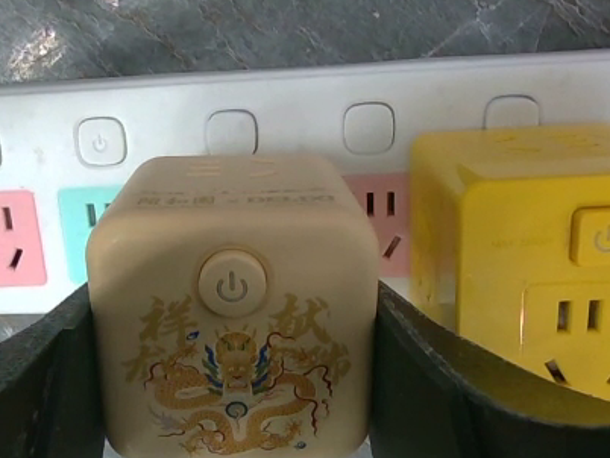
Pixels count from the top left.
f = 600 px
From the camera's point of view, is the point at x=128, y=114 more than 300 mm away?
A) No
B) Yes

A

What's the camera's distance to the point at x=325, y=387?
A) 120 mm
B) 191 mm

A

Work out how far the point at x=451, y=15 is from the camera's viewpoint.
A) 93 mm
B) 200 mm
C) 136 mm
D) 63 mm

B

